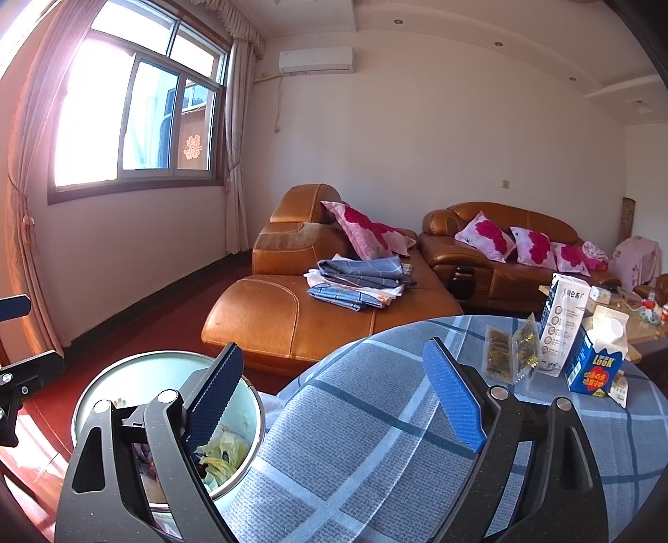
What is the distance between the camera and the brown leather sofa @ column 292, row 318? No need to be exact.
~0.9 metres

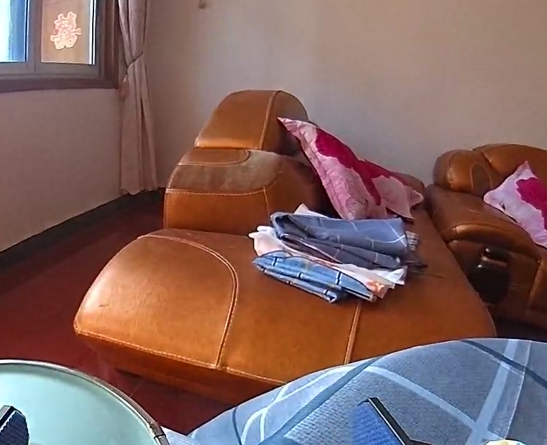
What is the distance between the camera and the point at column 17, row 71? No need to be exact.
~1.6 metres

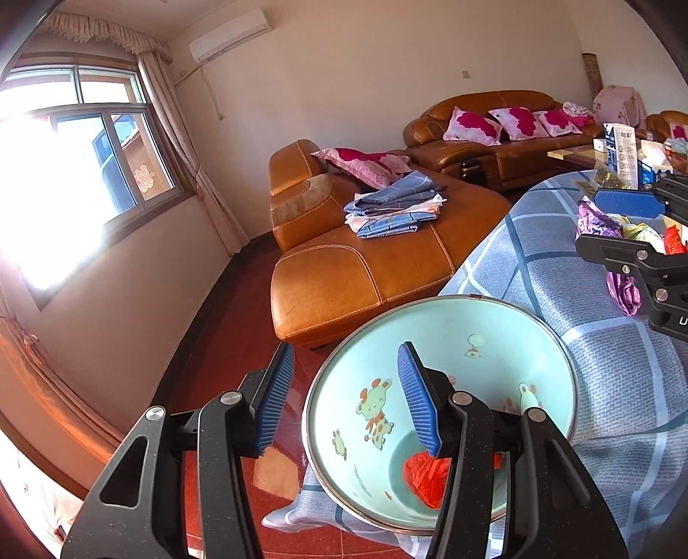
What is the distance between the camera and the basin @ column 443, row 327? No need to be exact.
~0.3 metres

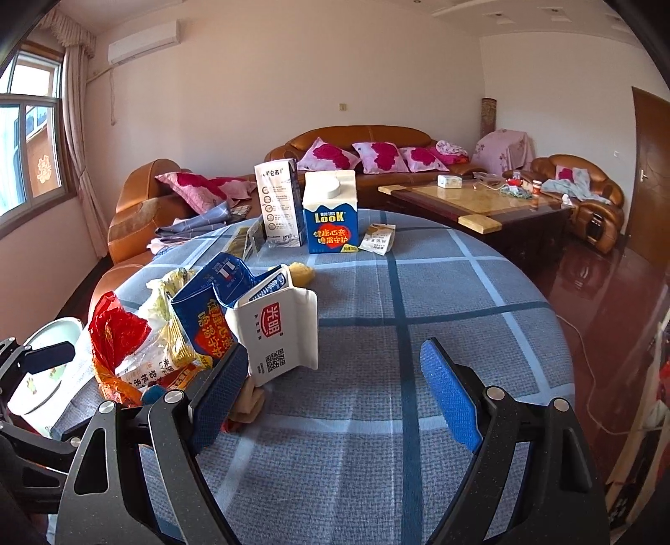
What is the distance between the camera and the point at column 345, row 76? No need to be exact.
~2.3 metres

